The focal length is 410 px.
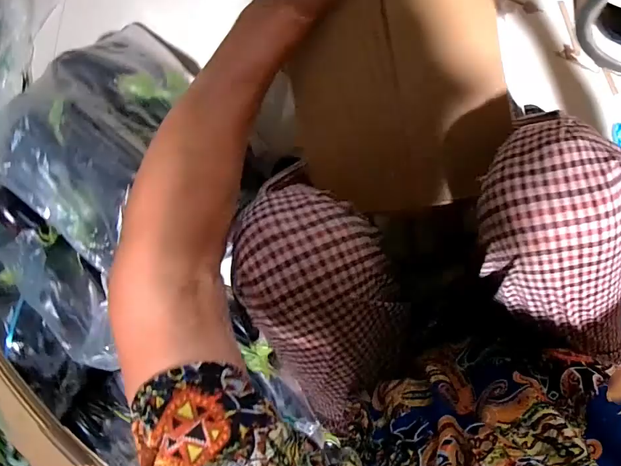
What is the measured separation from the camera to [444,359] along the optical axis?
32.3 cm

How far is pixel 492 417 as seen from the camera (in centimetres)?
23.8

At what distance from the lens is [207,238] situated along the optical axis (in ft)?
0.839

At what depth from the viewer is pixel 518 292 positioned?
0.253m

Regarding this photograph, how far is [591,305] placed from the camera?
9.16 inches

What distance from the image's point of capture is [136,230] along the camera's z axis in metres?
0.227

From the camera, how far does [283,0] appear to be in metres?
0.267

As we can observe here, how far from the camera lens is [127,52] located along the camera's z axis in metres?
0.554

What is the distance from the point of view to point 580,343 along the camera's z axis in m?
0.271
